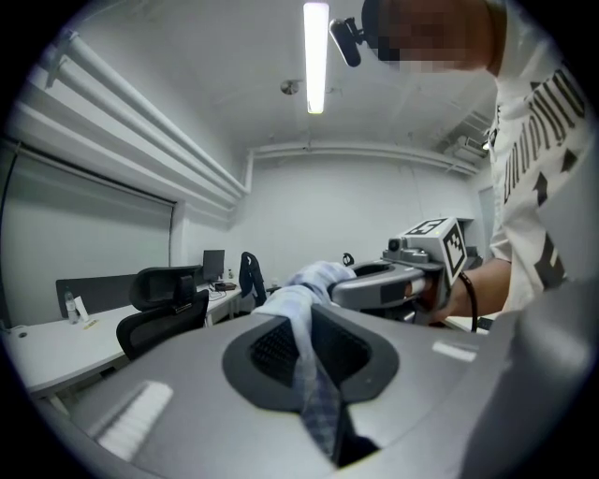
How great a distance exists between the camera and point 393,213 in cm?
217.7

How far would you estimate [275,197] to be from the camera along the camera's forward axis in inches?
93.38

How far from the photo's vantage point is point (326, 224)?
2.261 m

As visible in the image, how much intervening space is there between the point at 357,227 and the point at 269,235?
1.475 meters

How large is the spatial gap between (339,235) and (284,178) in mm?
1388

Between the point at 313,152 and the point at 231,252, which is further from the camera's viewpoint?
the point at 231,252

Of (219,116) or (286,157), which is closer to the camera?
(219,116)

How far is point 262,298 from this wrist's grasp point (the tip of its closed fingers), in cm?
170.9

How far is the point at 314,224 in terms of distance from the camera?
227.6 centimetres

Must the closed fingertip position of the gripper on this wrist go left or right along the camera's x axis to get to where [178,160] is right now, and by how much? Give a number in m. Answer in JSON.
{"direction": "left", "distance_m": 1.086}

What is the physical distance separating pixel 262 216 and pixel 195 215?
106.5 cm

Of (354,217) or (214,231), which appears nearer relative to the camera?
(214,231)

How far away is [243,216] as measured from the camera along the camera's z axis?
93.86 inches

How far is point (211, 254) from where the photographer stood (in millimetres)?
1600

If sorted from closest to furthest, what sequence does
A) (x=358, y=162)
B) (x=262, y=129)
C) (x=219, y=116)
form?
(x=219, y=116) < (x=262, y=129) < (x=358, y=162)

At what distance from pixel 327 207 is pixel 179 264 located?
2.227 m

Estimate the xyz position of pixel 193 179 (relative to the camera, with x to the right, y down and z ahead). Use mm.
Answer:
(-1273, -702, 1361)

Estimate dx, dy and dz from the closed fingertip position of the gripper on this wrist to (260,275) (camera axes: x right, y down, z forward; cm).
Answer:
(-47.4, 37.8, 146.1)

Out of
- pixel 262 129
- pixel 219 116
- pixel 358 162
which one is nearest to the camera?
pixel 219 116

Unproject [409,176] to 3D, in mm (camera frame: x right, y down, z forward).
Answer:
(2093, -1201, 2203)

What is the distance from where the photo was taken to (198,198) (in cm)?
160.3

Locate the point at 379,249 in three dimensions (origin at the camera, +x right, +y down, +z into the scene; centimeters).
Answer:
(129.6, 18.1, 215.3)

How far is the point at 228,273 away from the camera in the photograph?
7.025 ft

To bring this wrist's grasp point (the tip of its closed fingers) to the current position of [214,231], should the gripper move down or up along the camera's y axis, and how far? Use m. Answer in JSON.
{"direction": "up", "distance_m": 0.159}

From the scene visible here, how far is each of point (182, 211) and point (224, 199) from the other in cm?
75.2

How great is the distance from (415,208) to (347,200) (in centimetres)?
131.3

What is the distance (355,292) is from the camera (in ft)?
0.396
